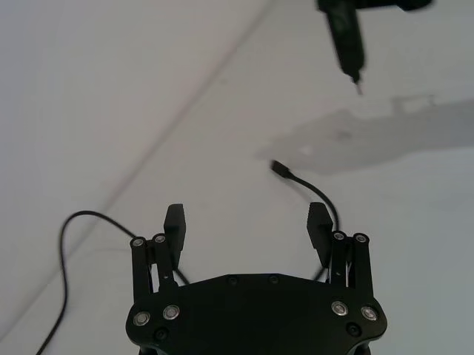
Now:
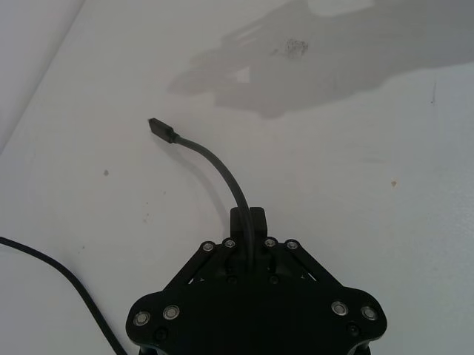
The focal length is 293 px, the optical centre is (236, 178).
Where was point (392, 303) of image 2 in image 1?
[406, 289]
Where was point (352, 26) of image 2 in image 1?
[379, 129]
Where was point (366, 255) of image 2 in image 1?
[389, 261]
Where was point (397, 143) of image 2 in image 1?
[409, 197]
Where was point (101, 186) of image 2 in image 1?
[208, 213]
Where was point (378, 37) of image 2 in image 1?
[396, 136]
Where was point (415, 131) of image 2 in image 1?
[420, 190]
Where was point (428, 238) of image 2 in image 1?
[430, 252]
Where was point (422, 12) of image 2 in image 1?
[425, 124]
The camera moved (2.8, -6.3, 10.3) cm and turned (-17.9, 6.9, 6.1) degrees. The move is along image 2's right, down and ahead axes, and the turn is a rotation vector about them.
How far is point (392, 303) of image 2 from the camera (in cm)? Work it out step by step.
In image 1: (406, 289)
Lens distortion: small
With the camera's turn undone = (406, 289) rotated by (17.9, -6.9, -6.1) degrees = (359, 175)
Disparity in y = 175 − 303 = -128 px
Pixels from centre = 175 − 178 = -3 px
Depth = (focal length × move down − pixels from centre × move ahead) ÷ disparity = (293 × (-6.3) − (-3) × 10.3) ÷ (-128) = (-1845.9 − (-30.9)) ÷ (-128) = -1815 ÷ (-128) = 14.2 cm
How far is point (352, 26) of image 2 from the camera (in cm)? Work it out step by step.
In image 1: (379, 129)
Lens distortion: small
With the camera's turn undone = (379, 129) rotated by (17.9, -6.9, -6.1) degrees = (340, 17)
Disparity in x = 340 − 352 = -12 px
Pixels from centre = 340 − 236 = 104 px
Depth = (focal length × move right − pixels from centre × move ahead) ÷ disparity = (293 × 2.8 − 104 × 10.3) ÷ (-12) = (820.4 − 1071.2) ÷ (-12) = -250.8 ÷ (-12) = 20.9 cm
